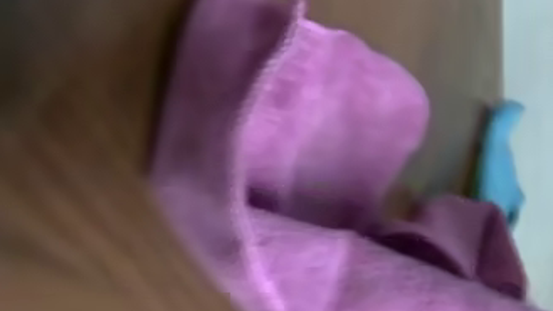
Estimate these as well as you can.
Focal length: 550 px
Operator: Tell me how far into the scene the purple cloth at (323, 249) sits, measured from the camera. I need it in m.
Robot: 0.237 m.
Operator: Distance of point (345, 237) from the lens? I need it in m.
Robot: 0.245 m.
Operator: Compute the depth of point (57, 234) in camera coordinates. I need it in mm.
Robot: 179 mm.
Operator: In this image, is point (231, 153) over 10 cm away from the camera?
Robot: Yes.
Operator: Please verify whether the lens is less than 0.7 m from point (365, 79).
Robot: Yes.
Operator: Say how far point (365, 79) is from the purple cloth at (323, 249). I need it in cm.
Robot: 12.2 cm.
